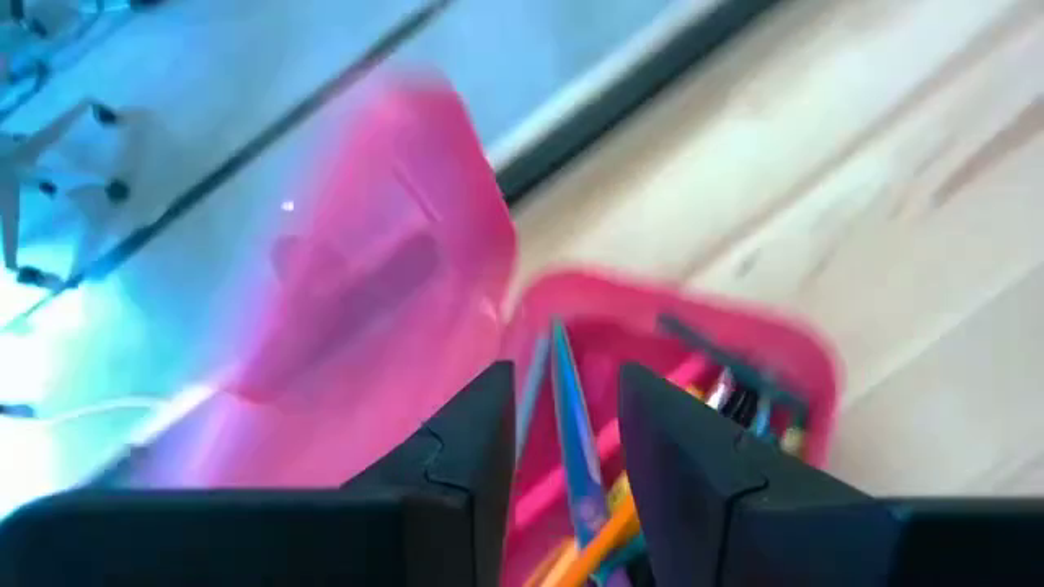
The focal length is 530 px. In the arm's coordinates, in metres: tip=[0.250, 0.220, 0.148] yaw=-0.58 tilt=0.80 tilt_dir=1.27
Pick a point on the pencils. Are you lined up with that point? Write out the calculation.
Pencils: at (561, 392)
Spot straight below the gripper: (639, 468)
Offset right in the picture ≈ -0.032 m
Offset up in the picture ≈ 0.034 m
Picture right, in the arm's axes = (cos(yaw), sin(yaw)) = (cos(-0.58), sin(-0.58)) = (0.836, -0.548)
Picture up, in the arm's axes = (-sin(yaw), cos(yaw)) = (0.548, 0.836)
Move = offset right * picture right + offset up * picture up = -0.032 * (0.836, -0.548) + 0.034 * (0.548, 0.836) = (-0.008, 0.046) m
Goal = tip + move = (0.250, 0.220) + (-0.008, 0.046) = (0.242, 0.266) m
Length of the move = sqrt((-0.008)^2 + 0.046^2) = 0.047 m
Lined up (within 0.02 m)? 0.047 >= 0.02, so no
